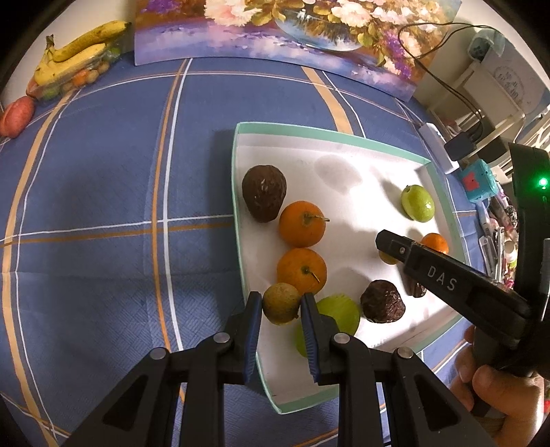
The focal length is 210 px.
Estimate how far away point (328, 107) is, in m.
0.241
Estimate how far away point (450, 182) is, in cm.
30.8
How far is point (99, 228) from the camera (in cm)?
13.0
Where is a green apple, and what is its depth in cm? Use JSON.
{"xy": [418, 203], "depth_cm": 20.1}
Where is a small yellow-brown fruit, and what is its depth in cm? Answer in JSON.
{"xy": [281, 303], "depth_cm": 11.3}
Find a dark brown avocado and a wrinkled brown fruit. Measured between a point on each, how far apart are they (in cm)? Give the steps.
Dark brown avocado: pixel (264, 193), depth: about 15.0 cm
Wrinkled brown fruit: pixel (382, 302), depth: about 14.8 cm
Offset across the image: about 12.4 cm
Depth offset = 15.0 - 14.8 = 0.2 cm
Distance = sqrt(offset across the image^2 + depth offset^2) = sqrt(12.4^2 + 0.2^2) = 12.4 cm
